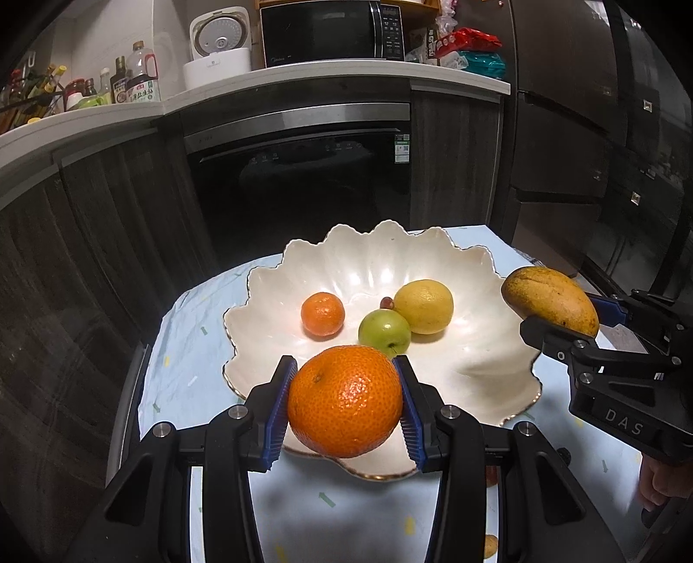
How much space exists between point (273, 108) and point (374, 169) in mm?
314

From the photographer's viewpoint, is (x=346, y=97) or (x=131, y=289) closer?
(x=131, y=289)

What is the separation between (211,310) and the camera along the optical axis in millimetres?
319

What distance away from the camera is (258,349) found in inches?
8.95

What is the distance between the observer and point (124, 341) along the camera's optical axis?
0.31m

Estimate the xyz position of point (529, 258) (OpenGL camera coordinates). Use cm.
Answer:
(31.2, 5.9, -36.6)

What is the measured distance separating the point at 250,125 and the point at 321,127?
0.566 ft

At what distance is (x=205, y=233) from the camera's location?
0.67m

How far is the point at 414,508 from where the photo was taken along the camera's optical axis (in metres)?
0.15

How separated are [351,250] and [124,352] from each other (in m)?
0.38

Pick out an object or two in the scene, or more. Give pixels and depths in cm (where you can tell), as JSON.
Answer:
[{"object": "small dark red fruit", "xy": [387, 303]}, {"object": "large orange", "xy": [345, 400], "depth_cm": 8.2}, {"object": "scalloped white bowl", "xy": [471, 364], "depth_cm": 23.1}]

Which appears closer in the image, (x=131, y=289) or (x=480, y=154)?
(x=131, y=289)

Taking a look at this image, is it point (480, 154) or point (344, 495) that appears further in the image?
point (480, 154)

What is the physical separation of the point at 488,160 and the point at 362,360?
88.1 centimetres

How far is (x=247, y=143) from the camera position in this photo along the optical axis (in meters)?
0.55

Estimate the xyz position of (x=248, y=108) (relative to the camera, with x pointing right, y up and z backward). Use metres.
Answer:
(-0.225, 0.439, -0.491)

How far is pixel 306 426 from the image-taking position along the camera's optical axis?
0.08 m

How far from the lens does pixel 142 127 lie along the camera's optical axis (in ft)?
1.18
